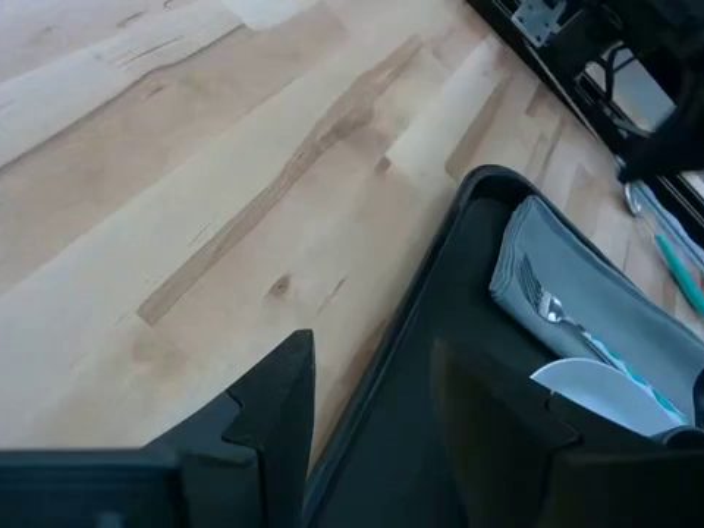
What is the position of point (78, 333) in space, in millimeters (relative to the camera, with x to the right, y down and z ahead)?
(-126, 32, 212)

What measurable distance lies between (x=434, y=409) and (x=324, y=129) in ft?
0.698

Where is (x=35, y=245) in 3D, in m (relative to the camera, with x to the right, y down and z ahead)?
(-0.150, -0.009, 0.217)

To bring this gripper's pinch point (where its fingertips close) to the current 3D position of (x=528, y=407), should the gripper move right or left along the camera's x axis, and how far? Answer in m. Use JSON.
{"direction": "right", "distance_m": 0.021}

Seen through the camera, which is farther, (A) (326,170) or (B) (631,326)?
(B) (631,326)

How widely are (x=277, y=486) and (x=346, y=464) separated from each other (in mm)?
202

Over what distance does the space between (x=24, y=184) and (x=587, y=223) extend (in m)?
0.496

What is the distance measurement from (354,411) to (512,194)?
265 mm

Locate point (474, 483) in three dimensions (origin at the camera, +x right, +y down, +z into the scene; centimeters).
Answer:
(2.1, 3.8, 8.2)

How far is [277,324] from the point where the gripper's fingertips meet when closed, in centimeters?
16.7

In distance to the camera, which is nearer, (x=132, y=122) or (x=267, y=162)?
(x=132, y=122)

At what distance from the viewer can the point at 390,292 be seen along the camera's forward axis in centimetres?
32.4

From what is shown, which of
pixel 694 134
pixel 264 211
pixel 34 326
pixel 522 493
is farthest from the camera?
pixel 694 134

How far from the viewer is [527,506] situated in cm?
6.5

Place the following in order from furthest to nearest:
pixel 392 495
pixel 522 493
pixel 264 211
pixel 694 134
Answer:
pixel 694 134
pixel 264 211
pixel 392 495
pixel 522 493

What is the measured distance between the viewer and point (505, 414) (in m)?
0.070

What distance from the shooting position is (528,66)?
1.954 feet

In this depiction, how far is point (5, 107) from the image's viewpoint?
235 mm

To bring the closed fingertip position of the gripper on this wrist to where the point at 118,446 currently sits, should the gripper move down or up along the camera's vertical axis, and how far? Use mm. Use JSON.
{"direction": "down", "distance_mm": 60}

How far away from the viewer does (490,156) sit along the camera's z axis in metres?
0.463

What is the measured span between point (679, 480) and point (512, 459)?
30 millimetres

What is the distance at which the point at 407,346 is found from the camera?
0.309m

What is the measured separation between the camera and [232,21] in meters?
0.351

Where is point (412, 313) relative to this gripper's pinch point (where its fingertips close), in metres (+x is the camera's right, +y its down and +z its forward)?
(0.034, 0.012, 0.201)

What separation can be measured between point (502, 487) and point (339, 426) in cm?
18.7

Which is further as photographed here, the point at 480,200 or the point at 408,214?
the point at 480,200

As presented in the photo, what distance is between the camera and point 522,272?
389mm
